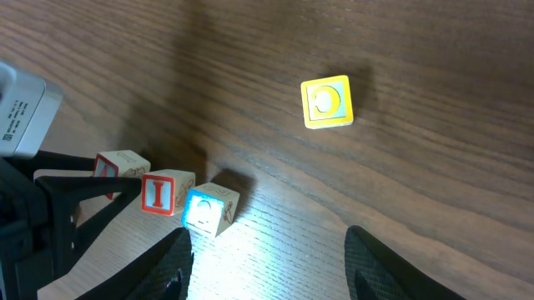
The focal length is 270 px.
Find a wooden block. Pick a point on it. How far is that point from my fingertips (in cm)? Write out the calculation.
Where the fingertips would meet: pixel (263, 248), depth: about 9.5 cm
Wooden block: pixel (209, 216), depth: about 19.3 cm
Ahead = object depth - fingertip depth = 19.3 - 9.5 = 9.8 cm
Right of the fingertips: about -3.9 cm
Down from the fingertips: about 1.3 cm
Total distance = sqrt(ahead^2 + right^2 + down^2) = sqrt(9.8^2 + (-3.9)^2 + 1.3^2) = 10.6 cm
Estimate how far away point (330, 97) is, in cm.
16.7
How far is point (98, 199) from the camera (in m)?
0.265
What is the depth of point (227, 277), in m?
0.226
